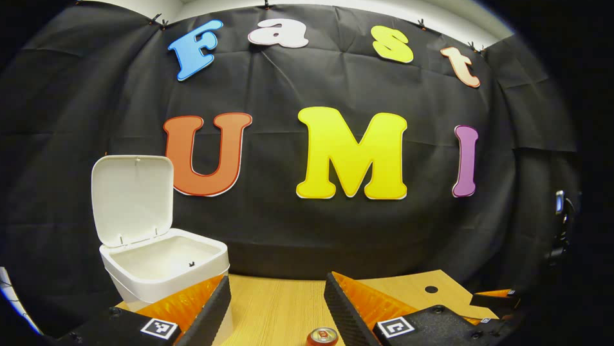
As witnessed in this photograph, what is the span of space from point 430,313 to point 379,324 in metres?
0.029

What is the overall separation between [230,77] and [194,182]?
1.410ft

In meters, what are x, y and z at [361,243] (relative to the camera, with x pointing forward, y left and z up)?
(0.603, -0.178, -0.247)

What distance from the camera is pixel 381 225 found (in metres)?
0.599

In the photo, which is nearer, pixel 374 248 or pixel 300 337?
pixel 300 337

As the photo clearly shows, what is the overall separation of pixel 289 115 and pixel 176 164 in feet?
1.320

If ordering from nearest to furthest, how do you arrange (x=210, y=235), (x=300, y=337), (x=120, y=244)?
1. (x=120, y=244)
2. (x=300, y=337)
3. (x=210, y=235)

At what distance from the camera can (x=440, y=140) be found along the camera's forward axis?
626mm

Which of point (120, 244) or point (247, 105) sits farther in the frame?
point (247, 105)

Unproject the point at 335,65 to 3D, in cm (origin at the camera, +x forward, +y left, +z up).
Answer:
(62.8, -11.0, 42.8)

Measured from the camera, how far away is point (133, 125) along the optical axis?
1.801ft

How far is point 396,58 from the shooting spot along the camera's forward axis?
2.125 feet

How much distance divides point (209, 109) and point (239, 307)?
71.9cm

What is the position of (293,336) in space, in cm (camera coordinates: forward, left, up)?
(35.3, 1.7, -45.2)

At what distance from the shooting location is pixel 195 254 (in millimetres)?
364

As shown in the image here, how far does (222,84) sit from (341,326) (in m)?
0.764

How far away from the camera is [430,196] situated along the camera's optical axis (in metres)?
0.612

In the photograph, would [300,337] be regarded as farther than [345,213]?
No

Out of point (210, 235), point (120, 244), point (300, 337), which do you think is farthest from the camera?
point (210, 235)

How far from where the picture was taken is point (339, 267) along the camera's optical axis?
0.619 m

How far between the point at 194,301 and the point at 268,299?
1.847 feet

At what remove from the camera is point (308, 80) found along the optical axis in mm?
616

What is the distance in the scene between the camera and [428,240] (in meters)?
0.631
